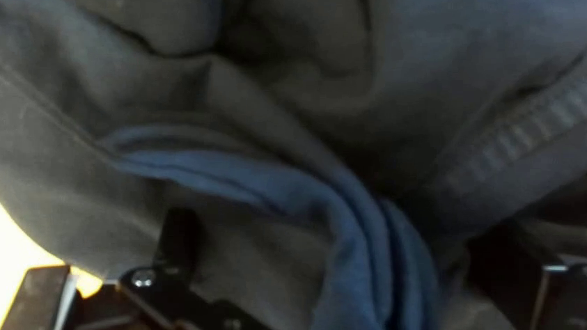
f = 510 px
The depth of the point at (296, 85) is fourteen centimetres.
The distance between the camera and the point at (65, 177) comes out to fifteen centimetres.
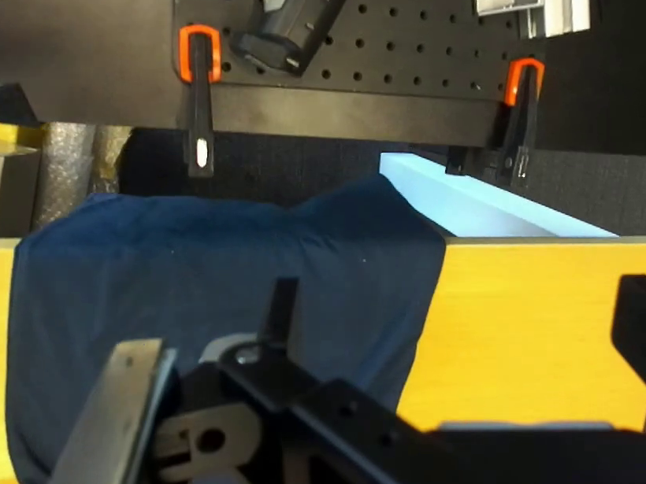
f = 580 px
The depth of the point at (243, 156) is one hundred twenty centimetres.
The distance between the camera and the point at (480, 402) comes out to fifty-seven centimetres.
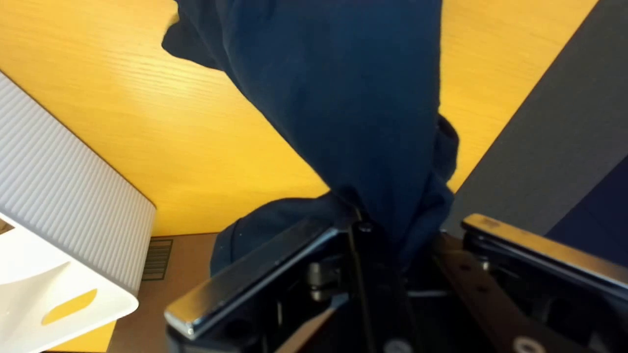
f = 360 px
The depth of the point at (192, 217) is fifty-six centimetres.
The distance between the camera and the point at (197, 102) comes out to forty-four centimetres.
